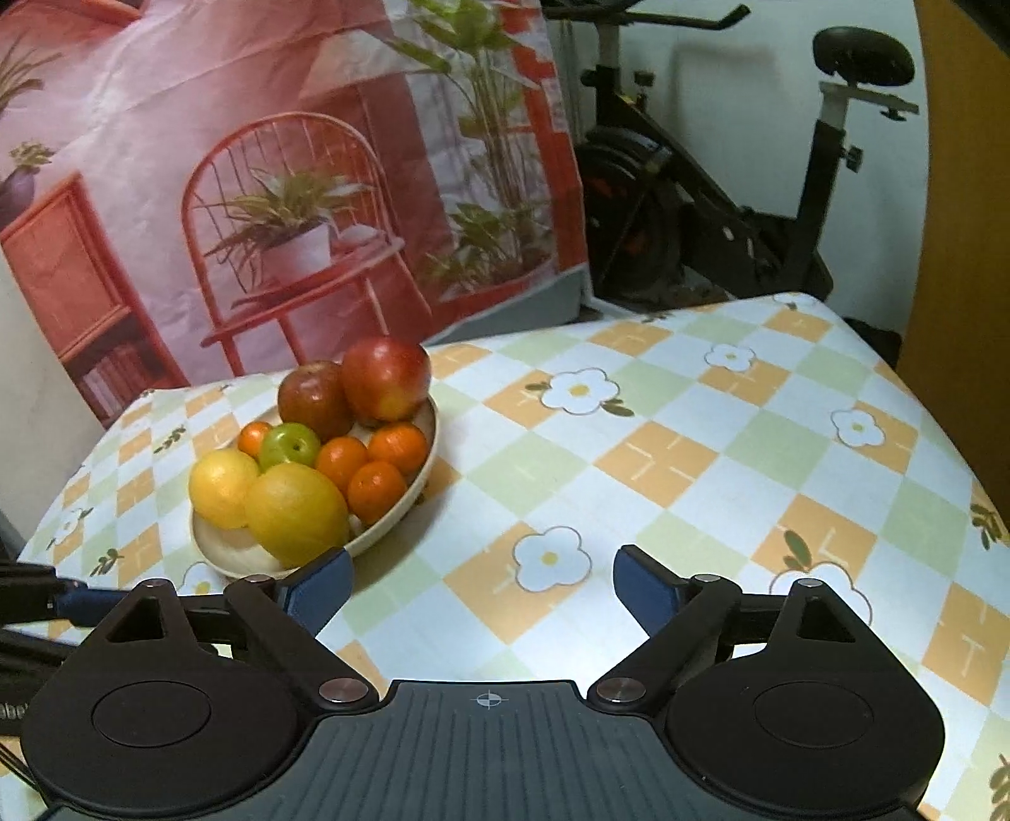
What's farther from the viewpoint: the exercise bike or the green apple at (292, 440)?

The exercise bike.

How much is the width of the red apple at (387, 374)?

2.2 inches.

